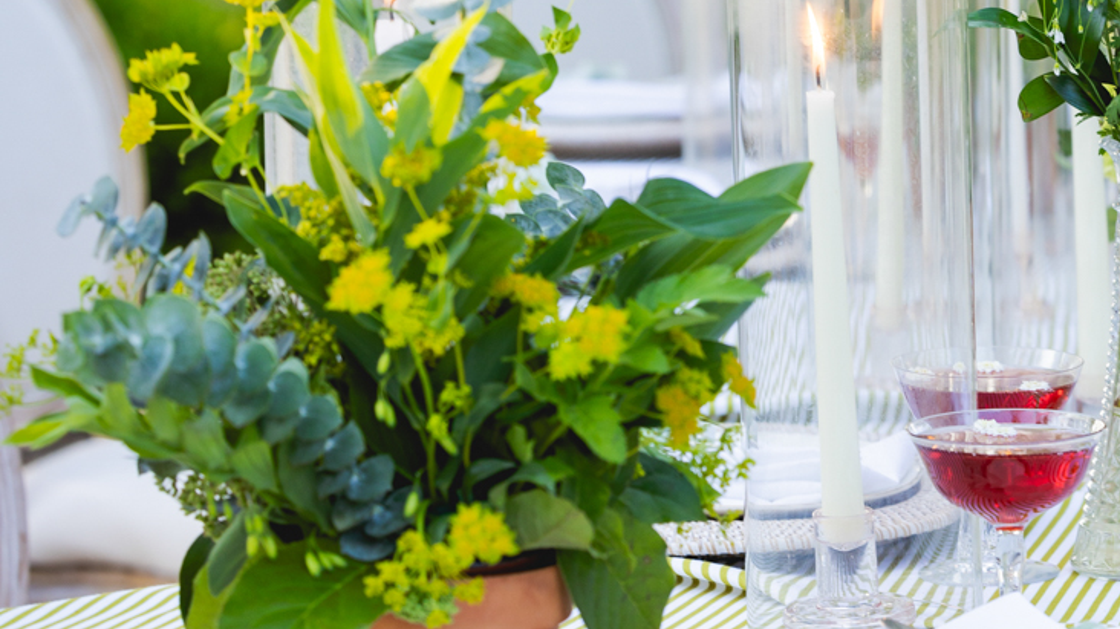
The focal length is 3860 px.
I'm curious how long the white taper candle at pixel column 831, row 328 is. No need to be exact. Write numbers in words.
twenty-one centimetres

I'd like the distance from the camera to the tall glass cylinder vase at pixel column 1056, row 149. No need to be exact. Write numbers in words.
two hundred thirty-two centimetres

